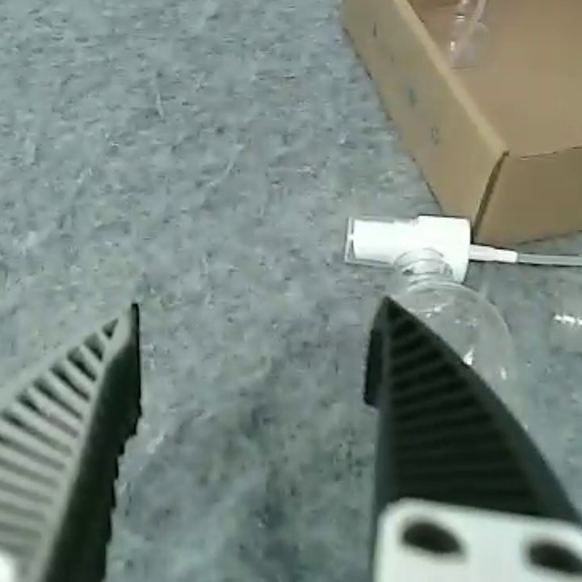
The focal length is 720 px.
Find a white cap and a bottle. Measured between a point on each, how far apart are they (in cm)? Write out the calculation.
White cap: pixel (378, 242), depth ~ 24.3 cm
Bottle: pixel (456, 312), depth ~ 22.6 cm
Gap across the image ~ 3.0 cm
Depth gap = 24.3 - 22.6 = 1.7 cm
Total distance = sqrt(gap across the image**2 + depth gap**2) = sqrt(3.0**2 + 1.7**2) = 3.4 cm
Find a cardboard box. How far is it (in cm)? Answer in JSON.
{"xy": [581, 160], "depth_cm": 21.6}
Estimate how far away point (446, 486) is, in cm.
7.9
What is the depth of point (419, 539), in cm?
7.2
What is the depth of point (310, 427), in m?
0.21
